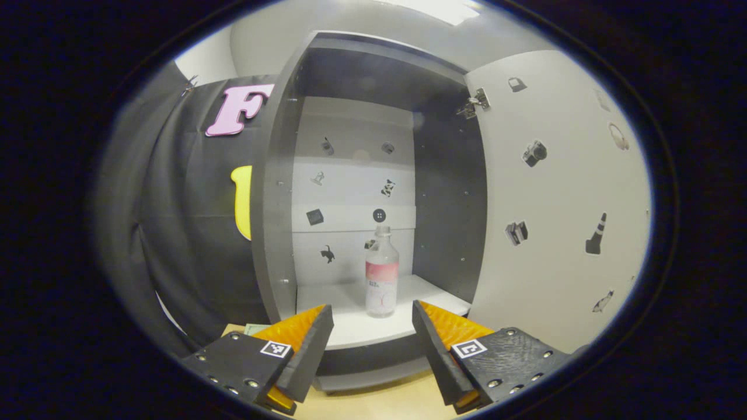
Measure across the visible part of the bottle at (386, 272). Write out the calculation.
Physical size ≈ 6.0 cm
Edges: (365, 272), (398, 272)
Size in the image = 398 - 365 = 33 px
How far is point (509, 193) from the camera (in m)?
0.262
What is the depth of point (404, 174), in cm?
58.5
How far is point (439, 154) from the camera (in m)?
0.466
